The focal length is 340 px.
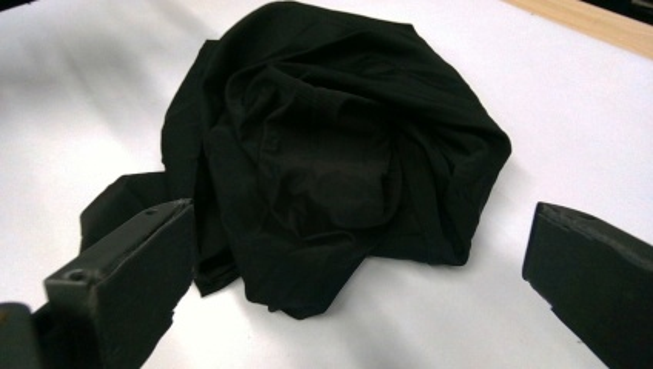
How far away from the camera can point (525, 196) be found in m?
0.21

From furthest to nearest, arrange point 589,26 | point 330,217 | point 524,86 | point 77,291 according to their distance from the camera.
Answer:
point 589,26, point 524,86, point 330,217, point 77,291

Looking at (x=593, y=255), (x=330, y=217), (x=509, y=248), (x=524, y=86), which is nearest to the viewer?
(x=593, y=255)

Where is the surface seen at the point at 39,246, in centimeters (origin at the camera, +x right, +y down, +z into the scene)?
(-17.9, 3.9, 20.8)

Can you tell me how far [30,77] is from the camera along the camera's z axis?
0.31m

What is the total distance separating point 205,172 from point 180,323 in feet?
0.28

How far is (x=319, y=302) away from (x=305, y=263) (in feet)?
0.07

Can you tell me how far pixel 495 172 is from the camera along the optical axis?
18.8 centimetres

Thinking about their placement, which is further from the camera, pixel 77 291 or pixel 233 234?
pixel 233 234

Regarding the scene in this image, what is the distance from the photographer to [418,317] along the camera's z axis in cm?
17.2

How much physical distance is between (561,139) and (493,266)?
11.6cm

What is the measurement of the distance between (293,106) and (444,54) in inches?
7.19

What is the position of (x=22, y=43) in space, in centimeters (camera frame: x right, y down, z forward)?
(-30.9, -14.3, 33.9)

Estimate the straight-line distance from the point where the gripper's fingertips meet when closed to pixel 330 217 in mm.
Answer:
49

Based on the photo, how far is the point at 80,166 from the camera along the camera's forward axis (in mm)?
244

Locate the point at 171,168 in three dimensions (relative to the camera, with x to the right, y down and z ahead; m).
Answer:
(-0.094, -0.010, 0.203)

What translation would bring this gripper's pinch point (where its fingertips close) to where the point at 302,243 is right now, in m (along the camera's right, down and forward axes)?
(-0.020, 0.023, 0.052)

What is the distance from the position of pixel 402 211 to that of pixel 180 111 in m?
0.16

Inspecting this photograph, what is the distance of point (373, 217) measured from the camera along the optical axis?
15.7 centimetres

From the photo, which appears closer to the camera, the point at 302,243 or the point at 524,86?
the point at 302,243

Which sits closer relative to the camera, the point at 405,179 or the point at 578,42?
the point at 405,179

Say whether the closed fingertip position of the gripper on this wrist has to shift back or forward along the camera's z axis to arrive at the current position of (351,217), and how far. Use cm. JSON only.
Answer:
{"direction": "forward", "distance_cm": 4.5}

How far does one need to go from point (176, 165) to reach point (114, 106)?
126mm

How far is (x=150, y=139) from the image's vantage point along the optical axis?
10.03 inches

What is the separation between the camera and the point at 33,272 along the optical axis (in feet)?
0.65

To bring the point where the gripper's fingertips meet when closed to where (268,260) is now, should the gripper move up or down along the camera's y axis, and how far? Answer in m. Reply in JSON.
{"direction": "down", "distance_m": 0.031}

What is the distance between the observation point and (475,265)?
187mm
